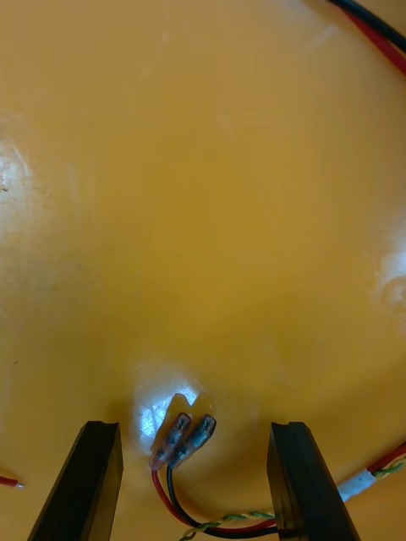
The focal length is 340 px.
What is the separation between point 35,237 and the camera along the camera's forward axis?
3.31 inches

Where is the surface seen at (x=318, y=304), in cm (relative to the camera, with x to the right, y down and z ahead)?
(3.4, 1.0, 9.3)

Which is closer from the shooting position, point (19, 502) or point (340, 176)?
point (340, 176)

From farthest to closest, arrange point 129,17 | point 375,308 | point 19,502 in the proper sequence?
point 19,502
point 375,308
point 129,17

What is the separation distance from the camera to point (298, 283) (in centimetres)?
9.1

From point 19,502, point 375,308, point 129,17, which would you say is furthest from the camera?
point 19,502

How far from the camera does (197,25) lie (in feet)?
0.228

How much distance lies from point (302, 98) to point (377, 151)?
0.023 meters

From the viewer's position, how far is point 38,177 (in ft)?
0.260

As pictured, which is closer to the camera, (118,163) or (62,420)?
(118,163)

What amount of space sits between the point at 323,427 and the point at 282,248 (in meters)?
0.064

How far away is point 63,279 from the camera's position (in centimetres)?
8.8

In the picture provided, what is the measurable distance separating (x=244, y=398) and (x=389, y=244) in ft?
0.200

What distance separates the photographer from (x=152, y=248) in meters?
0.086

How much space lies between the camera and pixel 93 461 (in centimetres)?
8.4

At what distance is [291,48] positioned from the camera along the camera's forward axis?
0.071 meters

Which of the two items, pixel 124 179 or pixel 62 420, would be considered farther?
pixel 62 420

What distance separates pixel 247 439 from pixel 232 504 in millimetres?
31

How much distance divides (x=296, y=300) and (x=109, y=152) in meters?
0.062

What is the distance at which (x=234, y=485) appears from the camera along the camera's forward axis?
11.6 centimetres

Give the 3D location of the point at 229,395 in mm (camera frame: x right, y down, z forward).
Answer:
(10, 39, 103)

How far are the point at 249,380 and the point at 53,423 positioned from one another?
0.063 metres

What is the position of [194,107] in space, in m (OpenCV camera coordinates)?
(0.000, -0.037, 0.075)
